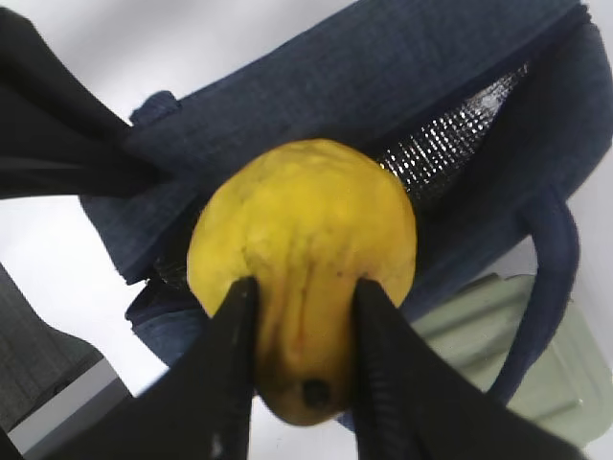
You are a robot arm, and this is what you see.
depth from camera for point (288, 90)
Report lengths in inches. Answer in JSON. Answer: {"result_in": 7.5}
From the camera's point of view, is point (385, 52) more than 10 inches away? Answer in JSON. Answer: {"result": false}
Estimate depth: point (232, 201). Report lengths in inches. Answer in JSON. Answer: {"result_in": 5.4}
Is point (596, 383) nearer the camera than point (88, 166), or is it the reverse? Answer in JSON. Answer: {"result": "point (88, 166)"}
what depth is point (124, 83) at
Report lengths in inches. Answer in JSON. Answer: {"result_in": 16.1}
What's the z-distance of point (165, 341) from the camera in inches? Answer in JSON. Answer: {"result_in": 9.3}
